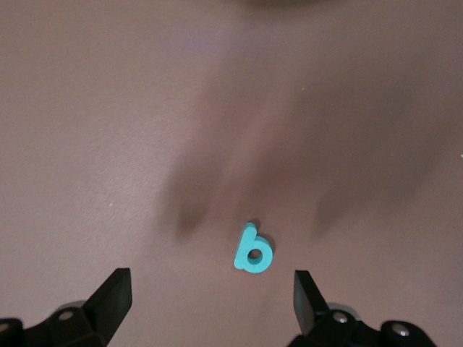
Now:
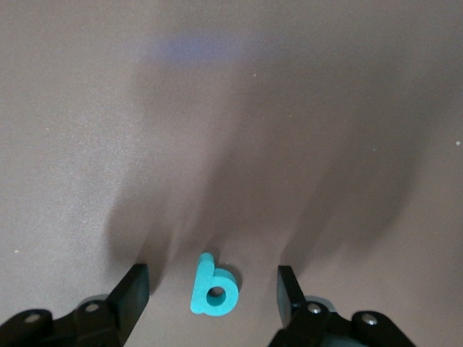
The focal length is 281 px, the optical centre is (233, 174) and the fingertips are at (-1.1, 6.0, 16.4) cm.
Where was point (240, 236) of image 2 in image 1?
[277, 212]
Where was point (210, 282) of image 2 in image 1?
[251, 245]
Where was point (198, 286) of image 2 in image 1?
[242, 247]
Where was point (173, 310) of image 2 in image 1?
[219, 264]
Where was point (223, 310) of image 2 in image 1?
[259, 268]
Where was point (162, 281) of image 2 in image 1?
[213, 242]
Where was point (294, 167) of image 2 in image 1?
[324, 163]
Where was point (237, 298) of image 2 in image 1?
[271, 260]
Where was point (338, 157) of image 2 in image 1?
[361, 159]
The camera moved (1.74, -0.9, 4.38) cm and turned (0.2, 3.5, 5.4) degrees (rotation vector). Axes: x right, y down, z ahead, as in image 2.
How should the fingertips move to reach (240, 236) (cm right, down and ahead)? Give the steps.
Match in image 1: (277, 212)
Lens distortion: small
Without the rotation = (277, 212) rotated by (-0.2, -3.5, -5.4) degrees = (263, 209)
Parallax in y = 209 - 236 = -27 px
Pixels from centre = 209 - 174 = 35 px
Depth = (focal length * move down - pixels from centre * move ahead) / parallax = (281 * (-0.9) - 35 * 4.38) / (-27) = (-252.9 - 153.3) / (-27) = -406.2 / (-27) = 15.0 cm
Right of the camera = (x - centre x) * depth / focal length = (240 - 233) * 15.0 / 281 = 0.4 cm
Down from the camera = (y - centre y) * depth / focal length = (236 - 174) * 15.0 / 281 = 3.3 cm
From the fingertips = (right, down, depth) - fingertips = (0.4, 3.3, 15.0) - (-1.1, 6.0, 16.4) = (1.5, -2.7, -1.4) cm
Between the fingers? no
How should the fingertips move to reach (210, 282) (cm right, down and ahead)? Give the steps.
Match in image 1: (251, 245)
Lens distortion: small
Without the rotation = (251, 245) rotated by (-0.2, -3.5, -5.4) degrees = (240, 245)
Parallax in y = 245 - 282 = -37 px
Pixels from centre = 245 - 174 = 71 px
Depth = (focal length * move down - pixels from centre * move ahead) / parallax = (281 * (-0.9) - 71 * 4.38) / (-37) = (-252.9 - 310.98) / (-37) = -563.88 / (-37) = 15.2 cm
Right of the camera = (x - centre x) * depth / focal length = (210 - 233) * 15.2 / 281 = -1.2 cm
Down from the camera = (y - centre y) * depth / focal length = (282 - 174) * 15.2 / 281 = 5.8 cm
From the fingertips = (right, down, depth) - fingertips = (-1.2, 5.8, 15.2) - (-1.1, 6.0, 16.4) = (-0.1, -0.2, -1.2) cm
Between the fingers? yes
